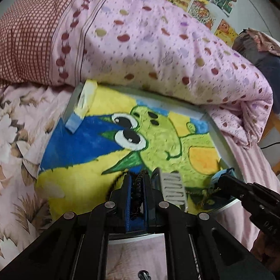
[INFO] which farther the green cartoon creature located at (161,140) or the pink dotted quilt located at (156,54): the green cartoon creature
[INFO] deeper of the spot at (175,167) and the grey slotted rack located at (172,188): the spot at (175,167)
[INFO] real distance the pink dotted quilt located at (156,54) to the grey slotted rack located at (172,188): 20.1 cm
